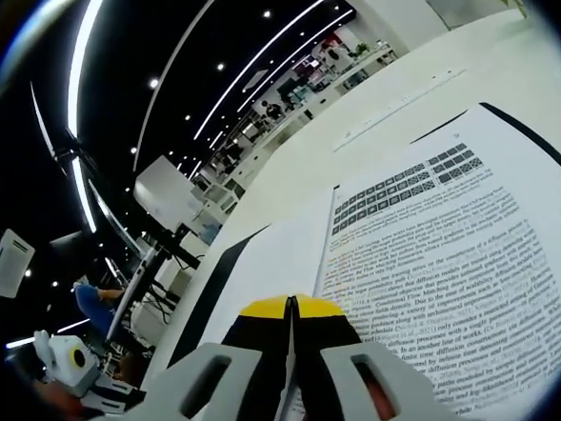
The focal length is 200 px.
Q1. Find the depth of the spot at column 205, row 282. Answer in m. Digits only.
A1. 0.38

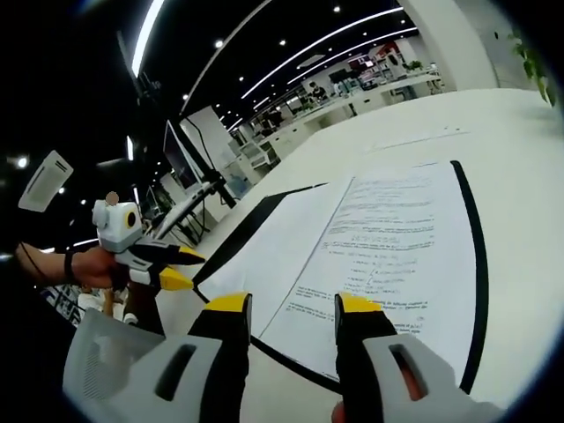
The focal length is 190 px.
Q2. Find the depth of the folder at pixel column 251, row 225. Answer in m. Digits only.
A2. 0.43

